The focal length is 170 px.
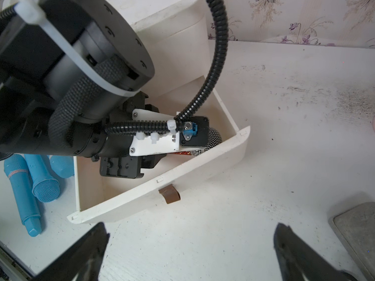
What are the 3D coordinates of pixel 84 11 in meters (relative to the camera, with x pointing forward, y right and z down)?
(0.097, -0.060, -0.070)

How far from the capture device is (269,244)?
0.928ft

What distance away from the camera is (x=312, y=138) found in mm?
344

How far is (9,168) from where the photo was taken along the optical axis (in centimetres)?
43.2

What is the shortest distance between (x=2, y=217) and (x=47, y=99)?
0.509m

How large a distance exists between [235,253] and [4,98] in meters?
0.338

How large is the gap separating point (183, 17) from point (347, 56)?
46.8cm

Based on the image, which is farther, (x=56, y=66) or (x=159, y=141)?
(x=159, y=141)

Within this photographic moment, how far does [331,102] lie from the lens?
0.369m

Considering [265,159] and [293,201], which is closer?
[293,201]

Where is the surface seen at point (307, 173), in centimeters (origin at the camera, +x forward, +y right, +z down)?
(31.8, 22.7, 5.8)

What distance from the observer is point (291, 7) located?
0.438m

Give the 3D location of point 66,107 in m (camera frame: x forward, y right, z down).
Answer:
(0.123, -0.089, -0.022)

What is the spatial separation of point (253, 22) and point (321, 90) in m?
0.273

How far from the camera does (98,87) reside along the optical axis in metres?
0.118

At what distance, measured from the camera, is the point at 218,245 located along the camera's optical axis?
29.7cm

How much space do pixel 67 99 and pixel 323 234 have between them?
0.383 m

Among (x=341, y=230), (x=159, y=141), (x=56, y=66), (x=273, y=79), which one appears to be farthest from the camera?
(x=273, y=79)

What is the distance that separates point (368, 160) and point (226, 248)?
298 mm

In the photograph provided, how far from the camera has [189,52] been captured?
0.752 feet

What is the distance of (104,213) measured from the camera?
0.227 metres

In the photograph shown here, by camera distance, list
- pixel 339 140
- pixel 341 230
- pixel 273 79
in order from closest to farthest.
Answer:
pixel 341 230, pixel 339 140, pixel 273 79

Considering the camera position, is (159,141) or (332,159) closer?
(159,141)
